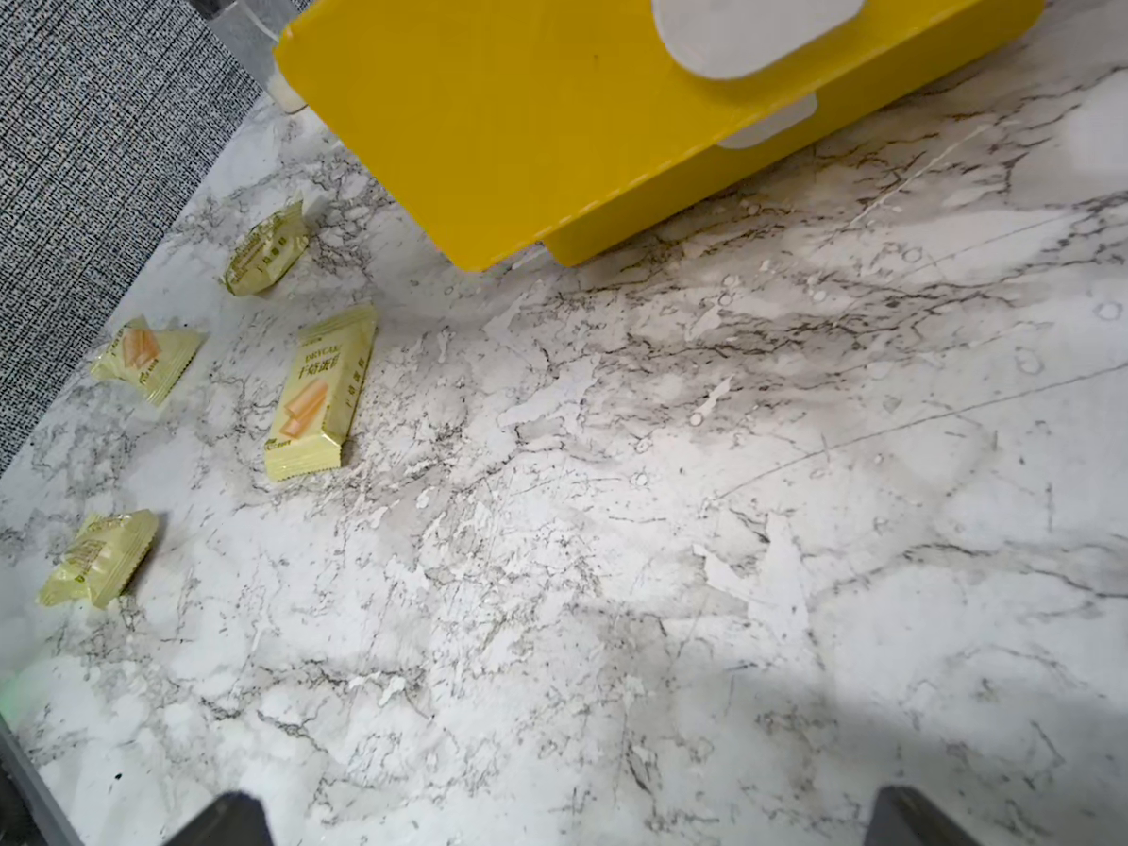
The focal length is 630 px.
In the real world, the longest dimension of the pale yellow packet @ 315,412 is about 9.0 cm.
